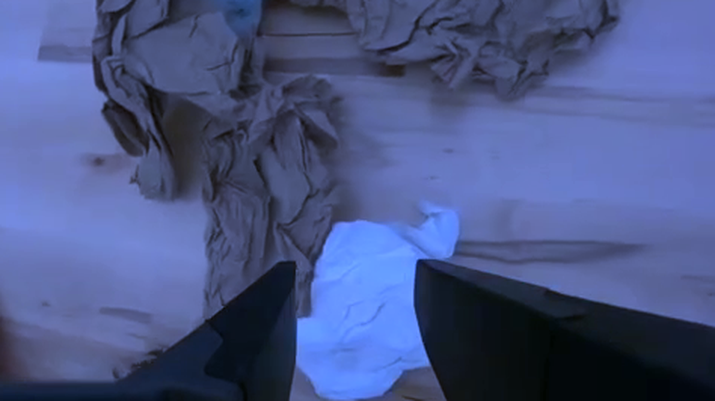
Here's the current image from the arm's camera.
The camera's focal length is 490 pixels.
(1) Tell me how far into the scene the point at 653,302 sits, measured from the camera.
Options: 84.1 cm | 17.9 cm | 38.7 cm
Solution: 17.9 cm
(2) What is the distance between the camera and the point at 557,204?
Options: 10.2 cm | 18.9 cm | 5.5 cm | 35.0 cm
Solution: 18.9 cm
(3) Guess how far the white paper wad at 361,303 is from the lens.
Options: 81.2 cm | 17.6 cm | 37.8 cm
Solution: 17.6 cm
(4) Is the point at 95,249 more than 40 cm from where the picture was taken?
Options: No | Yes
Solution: No
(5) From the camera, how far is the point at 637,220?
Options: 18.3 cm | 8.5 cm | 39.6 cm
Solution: 18.3 cm
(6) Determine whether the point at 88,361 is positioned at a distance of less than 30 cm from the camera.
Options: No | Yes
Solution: Yes
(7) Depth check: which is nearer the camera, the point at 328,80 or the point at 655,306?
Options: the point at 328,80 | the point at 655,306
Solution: the point at 655,306
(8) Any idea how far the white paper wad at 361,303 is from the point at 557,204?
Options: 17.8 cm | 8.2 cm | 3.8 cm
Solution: 8.2 cm
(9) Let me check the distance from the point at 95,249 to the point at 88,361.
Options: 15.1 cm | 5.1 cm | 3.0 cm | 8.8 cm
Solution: 5.1 cm
